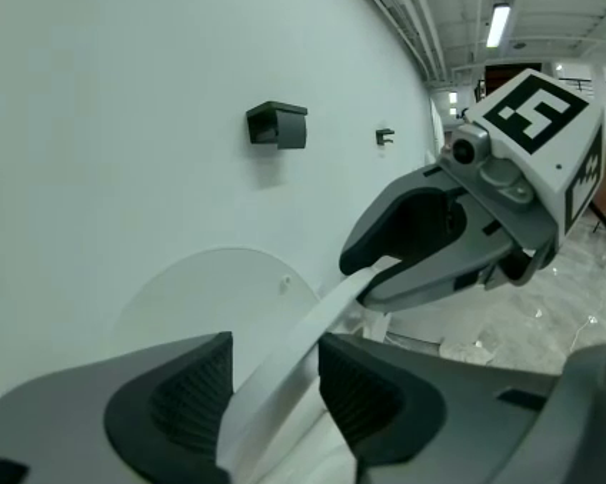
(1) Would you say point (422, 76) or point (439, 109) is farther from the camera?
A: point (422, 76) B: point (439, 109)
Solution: B
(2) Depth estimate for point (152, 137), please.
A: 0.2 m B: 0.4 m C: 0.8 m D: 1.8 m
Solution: B
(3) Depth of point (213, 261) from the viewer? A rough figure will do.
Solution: 0.3 m
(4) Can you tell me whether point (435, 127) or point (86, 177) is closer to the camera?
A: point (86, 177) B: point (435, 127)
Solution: A
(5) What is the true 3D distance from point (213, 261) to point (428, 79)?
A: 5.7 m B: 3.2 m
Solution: A
